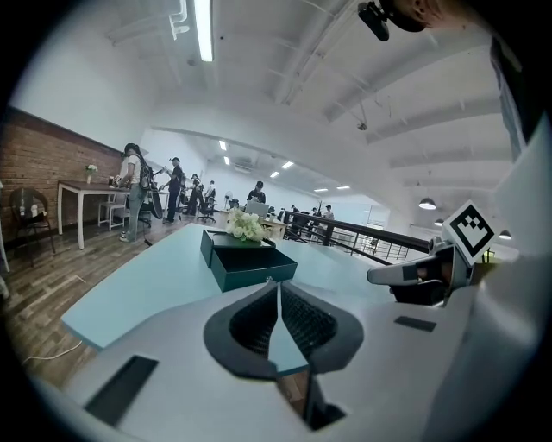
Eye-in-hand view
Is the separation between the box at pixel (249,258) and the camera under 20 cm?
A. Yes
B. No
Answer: B
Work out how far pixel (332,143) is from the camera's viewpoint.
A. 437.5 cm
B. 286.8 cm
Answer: B
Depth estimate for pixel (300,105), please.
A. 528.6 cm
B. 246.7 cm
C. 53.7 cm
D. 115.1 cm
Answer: B
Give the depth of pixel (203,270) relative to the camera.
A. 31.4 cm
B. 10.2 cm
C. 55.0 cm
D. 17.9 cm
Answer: A
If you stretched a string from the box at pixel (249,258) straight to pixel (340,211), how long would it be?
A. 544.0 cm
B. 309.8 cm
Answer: A
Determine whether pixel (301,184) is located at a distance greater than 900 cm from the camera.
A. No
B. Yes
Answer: A
